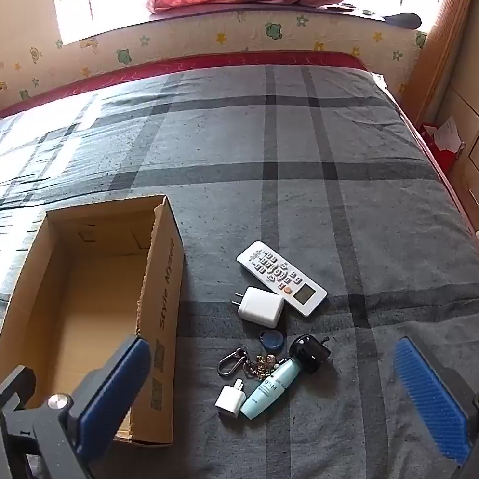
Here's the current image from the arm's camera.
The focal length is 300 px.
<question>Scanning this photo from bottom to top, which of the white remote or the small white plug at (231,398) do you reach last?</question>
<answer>the white remote</answer>
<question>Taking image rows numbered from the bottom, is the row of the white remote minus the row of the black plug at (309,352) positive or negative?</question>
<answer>positive</answer>
